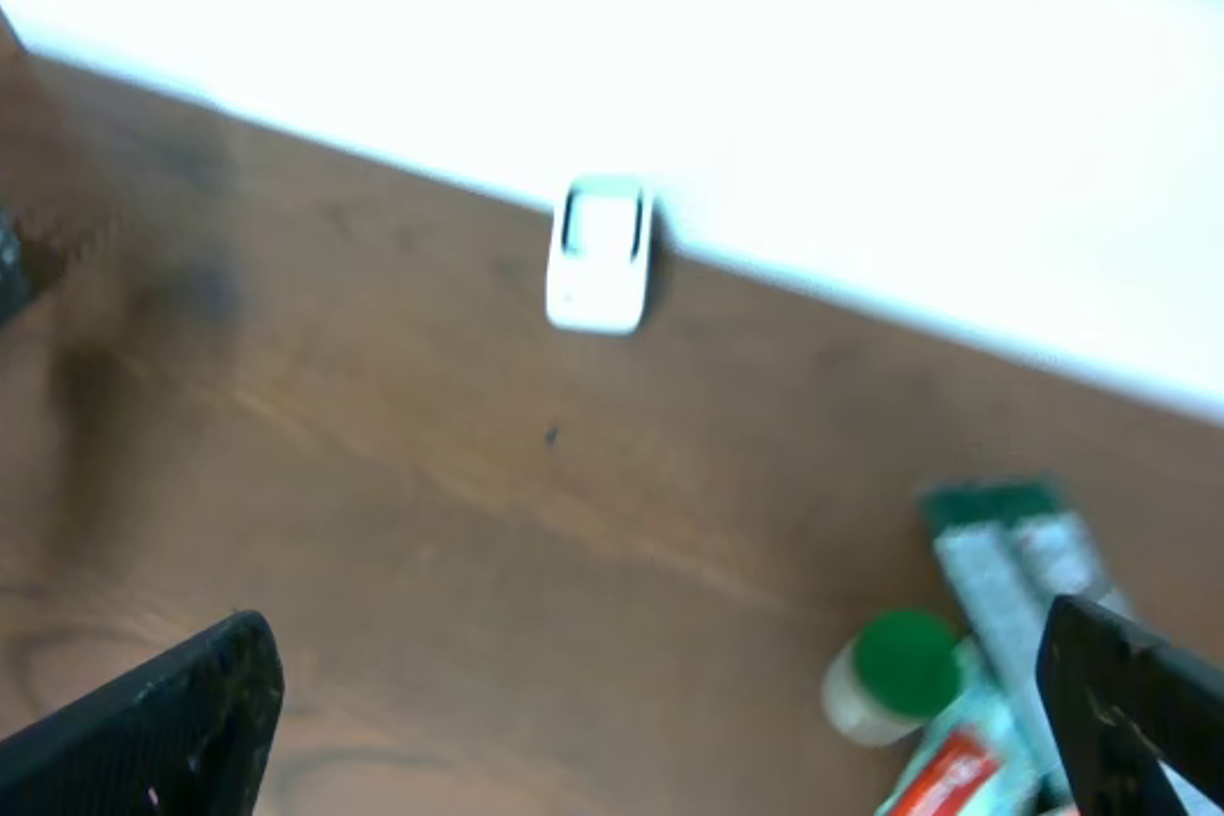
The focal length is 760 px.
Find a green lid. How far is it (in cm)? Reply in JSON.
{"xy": [907, 666], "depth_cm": 45.6}
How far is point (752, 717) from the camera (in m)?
0.513
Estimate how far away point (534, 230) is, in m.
0.790
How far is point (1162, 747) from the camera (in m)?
0.070
